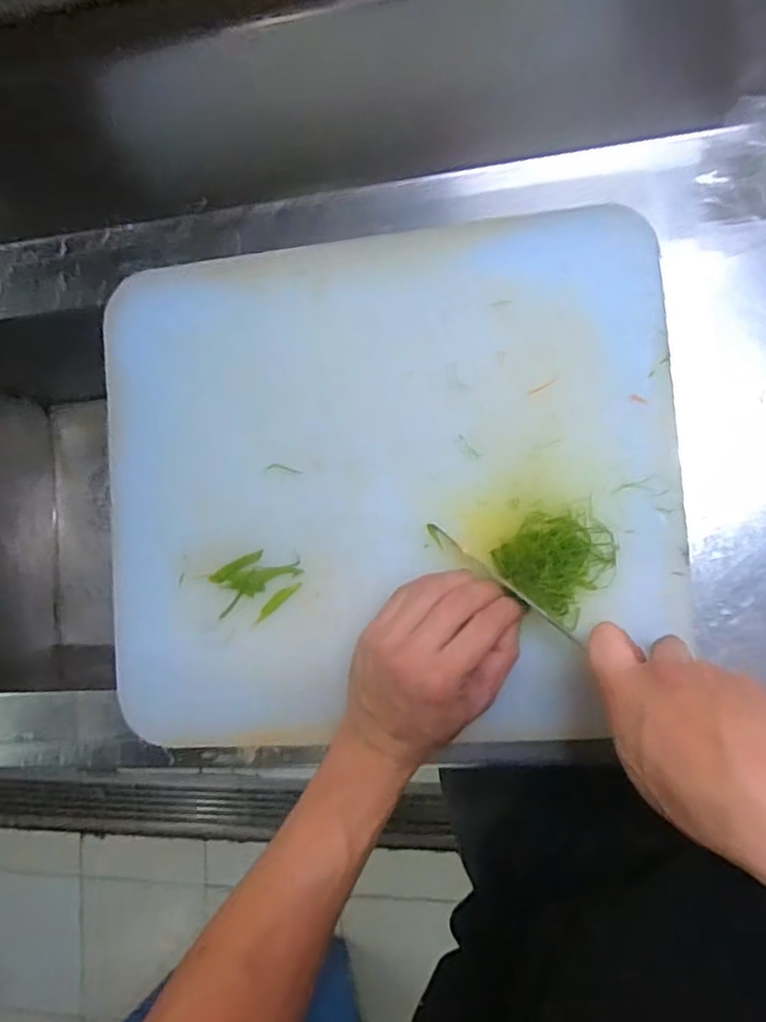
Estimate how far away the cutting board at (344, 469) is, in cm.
42.8
